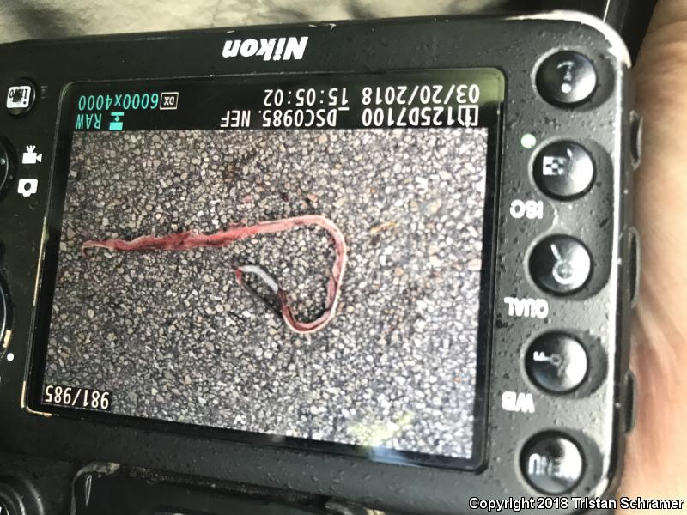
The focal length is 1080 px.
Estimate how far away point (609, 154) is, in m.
0.154
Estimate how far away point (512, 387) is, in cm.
15.5
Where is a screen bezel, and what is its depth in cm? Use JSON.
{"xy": [246, 435], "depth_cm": 16.5}
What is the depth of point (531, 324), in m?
0.155
